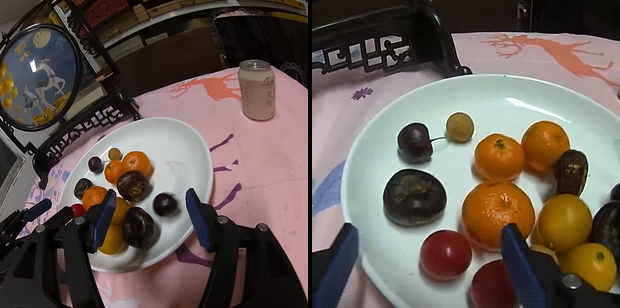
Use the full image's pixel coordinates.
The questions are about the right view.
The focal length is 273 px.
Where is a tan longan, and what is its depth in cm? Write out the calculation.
Pixel: (460, 127)
Opposite edges: (459, 143), (460, 112)
Size in the image = sqrt((460 - 459)**2 + (143 - 112)**2) = 31 px
Actual size ~ 2.6 cm
Depth = focal length * actual size / size in the image = 273 * 2.6 / 31 = 22.9 cm
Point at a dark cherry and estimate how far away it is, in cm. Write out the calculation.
Pixel: (414, 142)
Opposite edges: (409, 124), (418, 163)
Size in the image = sqrt((418 - 409)**2 + (163 - 124)**2) = 40 px
Actual size ~ 3.2 cm
Depth = focal length * actual size / size in the image = 273 * 3.2 / 40 = 21.8 cm
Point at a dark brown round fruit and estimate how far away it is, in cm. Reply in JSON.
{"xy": [414, 204], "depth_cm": 16.7}
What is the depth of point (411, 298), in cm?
12.4
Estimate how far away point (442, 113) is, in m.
0.255
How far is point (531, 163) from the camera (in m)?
0.201
